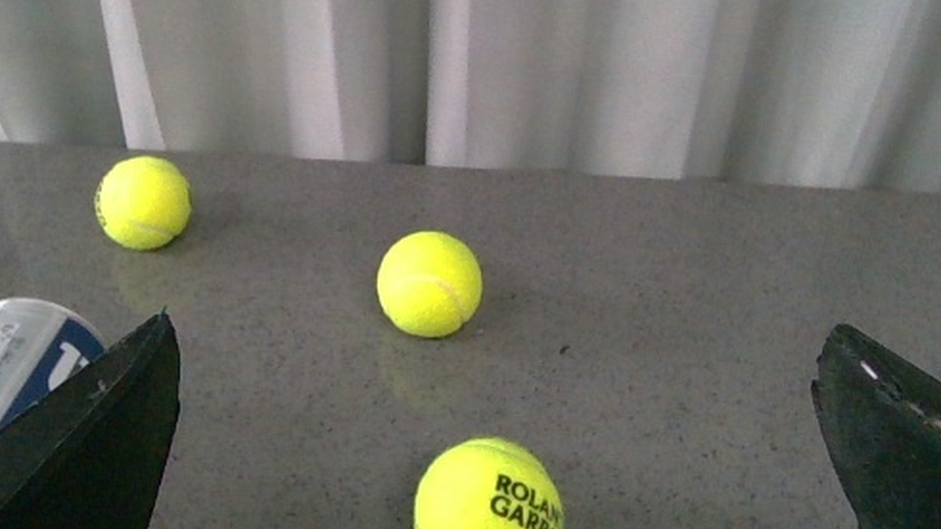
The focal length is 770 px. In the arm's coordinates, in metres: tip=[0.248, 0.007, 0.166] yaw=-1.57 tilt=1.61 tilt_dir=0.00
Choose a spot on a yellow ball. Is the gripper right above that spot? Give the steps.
Yellow ball: pixel (487, 506)
Going straight down, the gripper lands: below the image
Gap right in the image ≈ 0.016 m
Gap up in the image ≈ 0.143 m
Image right, in the arm's axes = (cos(yaw), sin(yaw)) = (cos(-1.57), sin(-1.57)) = (0.001, -1.000)
Image up, in the arm's axes = (-sin(yaw), cos(yaw)) = (1.000, 0.001)
Move = gap right × image right + gap up × image up = 0.016 × (0.001, -1.000) + 0.143 × (1.000, 0.001) = (0.143, -0.016) m
Target = tip + move = (0.248, 0.007) + (0.143, -0.016) = (0.391, -0.009) m
Length of the move = √(0.143² + (-0.016)²) = 0.144 m
Lined up (within 0.02 m)? 0.144 ≥ 0.02, so no
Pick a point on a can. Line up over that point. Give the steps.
Can: pixel (27, 344)
Going straight down, the gripper lands: below the image
Gap right in the image ≈ -0.176 m
Gap up in the image ≈ 0.169 m
Image right, in the arm's axes = (cos(yaw), sin(yaw)) = (cos(-1.57), sin(-1.57)) = (0.001, -1.000)
Image up, in the arm's axes = (-sin(yaw), cos(yaw)) = (1.000, 0.001)
Move = gap right × image right + gap up × image up = -0.176 × (0.001, -1.000) + 0.169 × (1.000, 0.001) = (0.169, 0.176) m
Target = tip + move = (0.248, 0.007) + (0.169, 0.176) = (0.417, 0.183) m
Length of the move = √(0.169² + 0.176²) = 0.244 m
Lined up to begin with (within 0.02 m)? 0.244 ≥ 0.02, so no
